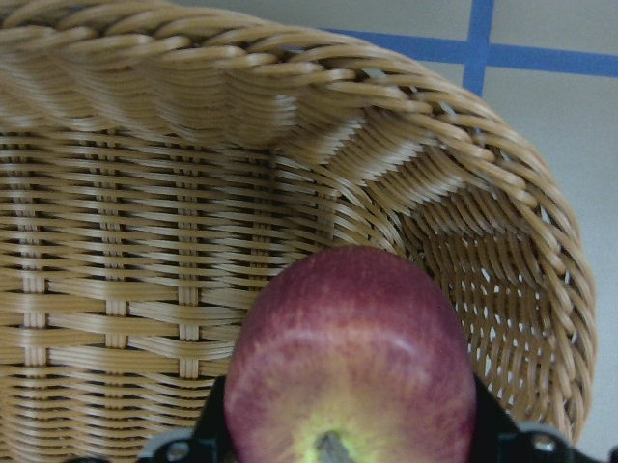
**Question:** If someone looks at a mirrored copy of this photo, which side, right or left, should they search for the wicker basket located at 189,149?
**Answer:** right

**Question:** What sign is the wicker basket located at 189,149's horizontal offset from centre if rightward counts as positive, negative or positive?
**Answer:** negative

